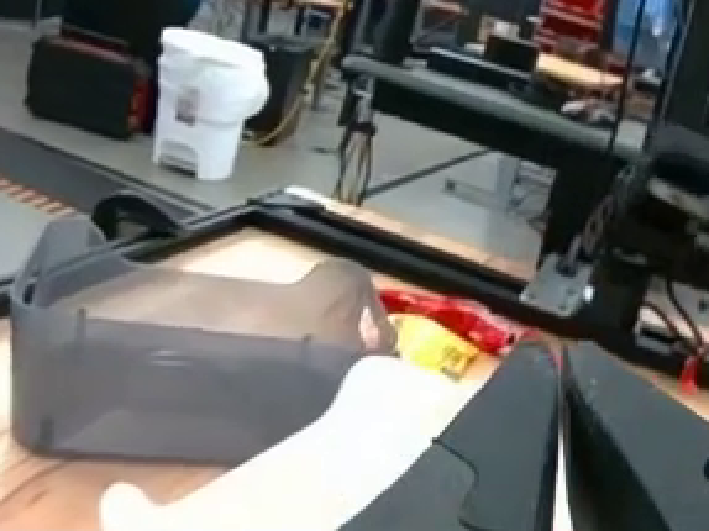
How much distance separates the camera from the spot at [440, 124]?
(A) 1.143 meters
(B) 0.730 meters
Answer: A
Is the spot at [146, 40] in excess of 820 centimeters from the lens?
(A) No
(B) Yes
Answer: A
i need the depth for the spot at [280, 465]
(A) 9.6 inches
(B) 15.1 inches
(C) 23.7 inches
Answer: B
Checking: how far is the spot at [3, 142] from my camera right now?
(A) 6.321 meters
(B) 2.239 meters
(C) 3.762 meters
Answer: C
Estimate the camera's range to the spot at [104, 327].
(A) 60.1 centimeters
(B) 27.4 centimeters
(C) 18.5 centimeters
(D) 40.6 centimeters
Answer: D
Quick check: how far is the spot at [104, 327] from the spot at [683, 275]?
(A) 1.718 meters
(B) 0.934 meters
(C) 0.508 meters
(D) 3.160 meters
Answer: C
